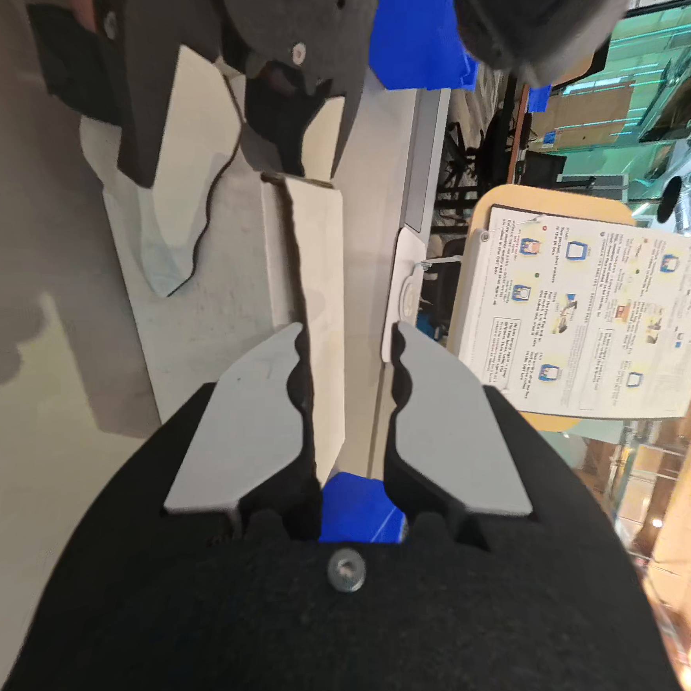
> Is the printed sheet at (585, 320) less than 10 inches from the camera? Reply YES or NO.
NO
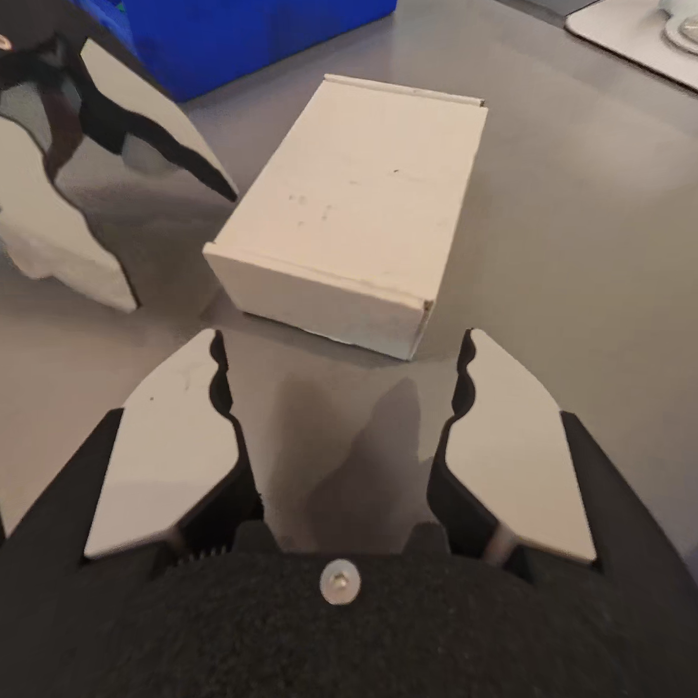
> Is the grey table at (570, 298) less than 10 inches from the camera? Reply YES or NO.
YES
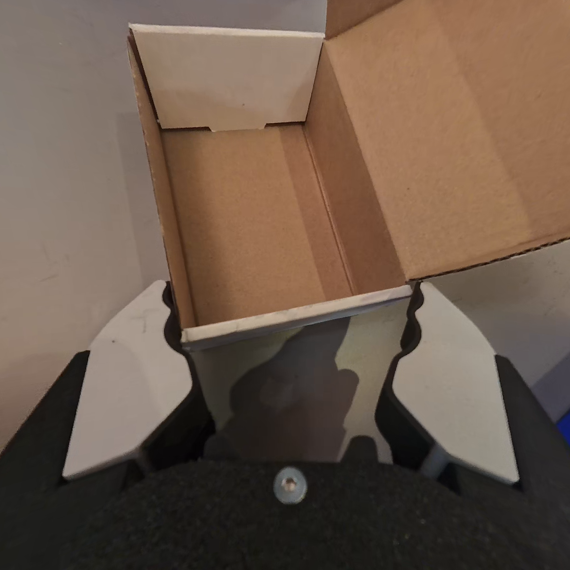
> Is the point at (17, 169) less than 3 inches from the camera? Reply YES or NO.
NO
